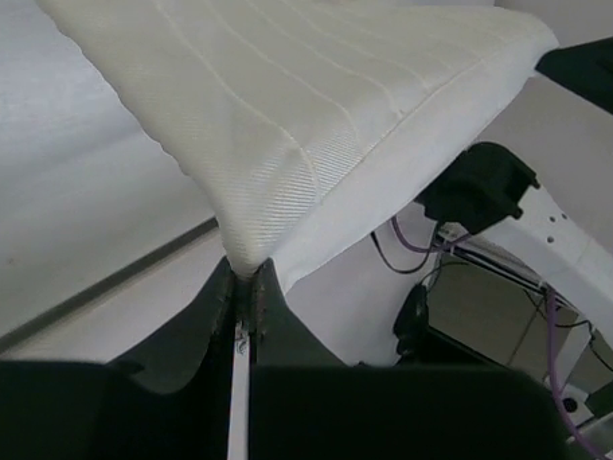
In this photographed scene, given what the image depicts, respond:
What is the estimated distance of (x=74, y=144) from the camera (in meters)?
0.273

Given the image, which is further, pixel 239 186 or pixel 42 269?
pixel 42 269

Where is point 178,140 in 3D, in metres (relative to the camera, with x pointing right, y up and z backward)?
(-0.037, 0.026, -0.149)

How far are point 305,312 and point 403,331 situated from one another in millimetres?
417

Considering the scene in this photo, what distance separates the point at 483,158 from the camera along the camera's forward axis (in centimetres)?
54.9

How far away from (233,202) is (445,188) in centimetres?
44.4

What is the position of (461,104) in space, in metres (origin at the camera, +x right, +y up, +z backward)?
(0.074, 0.060, -0.256)

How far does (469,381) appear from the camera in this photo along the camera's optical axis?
3.5 cm

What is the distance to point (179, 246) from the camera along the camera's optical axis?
0.380 m

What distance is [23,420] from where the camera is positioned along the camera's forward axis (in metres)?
0.031

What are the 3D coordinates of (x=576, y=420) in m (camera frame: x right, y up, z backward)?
(0.437, -0.309, -0.903)

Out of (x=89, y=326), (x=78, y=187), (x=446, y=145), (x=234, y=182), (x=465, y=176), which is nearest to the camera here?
(x=234, y=182)

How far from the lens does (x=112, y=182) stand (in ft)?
0.998

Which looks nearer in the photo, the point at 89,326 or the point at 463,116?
the point at 463,116

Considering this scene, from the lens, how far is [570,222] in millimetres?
548

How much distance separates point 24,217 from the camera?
26.6cm

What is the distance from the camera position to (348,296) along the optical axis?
71.5cm

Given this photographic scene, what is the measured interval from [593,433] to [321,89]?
861 mm

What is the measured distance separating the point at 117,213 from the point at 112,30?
6.48 inches

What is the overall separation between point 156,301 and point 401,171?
229mm

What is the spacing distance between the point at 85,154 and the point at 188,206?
0.101m

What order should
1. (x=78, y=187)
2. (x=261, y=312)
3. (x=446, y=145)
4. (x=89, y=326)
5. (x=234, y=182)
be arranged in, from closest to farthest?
(x=261, y=312) < (x=234, y=182) < (x=446, y=145) < (x=78, y=187) < (x=89, y=326)

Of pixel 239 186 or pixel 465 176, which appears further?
pixel 465 176
